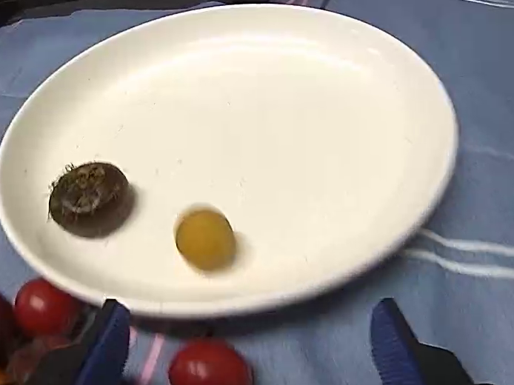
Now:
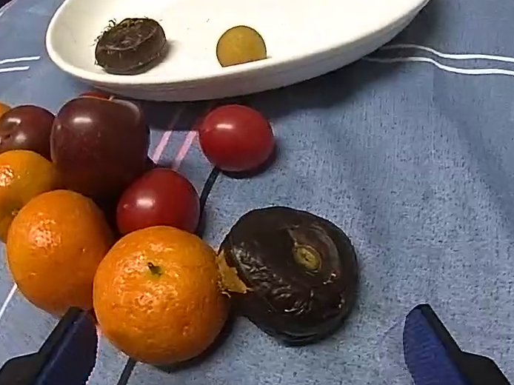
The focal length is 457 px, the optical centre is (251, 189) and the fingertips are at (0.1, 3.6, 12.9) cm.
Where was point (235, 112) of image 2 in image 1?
[206, 354]
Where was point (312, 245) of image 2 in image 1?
out of view
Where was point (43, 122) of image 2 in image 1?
out of view
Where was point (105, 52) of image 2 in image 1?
[60, 210]
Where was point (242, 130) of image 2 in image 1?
[215, 377]
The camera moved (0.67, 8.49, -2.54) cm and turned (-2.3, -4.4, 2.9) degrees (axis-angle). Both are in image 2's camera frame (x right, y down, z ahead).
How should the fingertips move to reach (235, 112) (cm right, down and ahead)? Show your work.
Match in image 1: (206, 354)
Lens distortion: small
Corrected for the turn = (206, 354) rotated by (2.3, 4.4, -2.9) degrees = (249, 334)
Disparity in y = 334 − 112 = 222 px
Pixels from centre = 334 − 189 = 145 px
Depth = (focal length × move down − pixels from centre × move ahead) ÷ disparity = (457 × 8.49 − 145 × (-2.54)) ÷ 222 = (3879.93 − (-368.3)) ÷ 222 = 4248.23 ÷ 222 = 19.1 cm
Right of the camera = (x − centre x) × depth ÷ focal length = (235 − 251) × 19.1 ÷ 457 = -0.7 cm
Down from the camera = (y − centre y) × depth ÷ focal length = (112 − 189) × 19.1 ÷ 457 = -3.2 cm
From the fingertips = (right, down, depth) − fingertips = (-0.7, -3.2, 19.1) − (0.1, 3.6, 12.9) = (-0.8, -6.8, 6.2) cm
Between the fingers? no
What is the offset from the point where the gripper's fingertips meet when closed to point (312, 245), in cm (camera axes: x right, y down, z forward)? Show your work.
Match in image 1: out of view, so can't triangulate
Depth by eye ≈ 13.5 cm
Right of the camera = (x − centre x) × depth ÷ focal length = (312 − 251) × 13.5 ÷ 457 = 1.8 cm
Down from the camera = (y − centre y) × depth ÷ focal length = (245 − 189) × 13.5 ÷ 457 = 1.7 cm
From the fingertips = (right, down, depth) − fingertips = (1.8, 1.7, 13.5) − (0.1, 3.6, 12.9) = (1.7, -1.9, 0.6) cm
Between the fingers? maybe
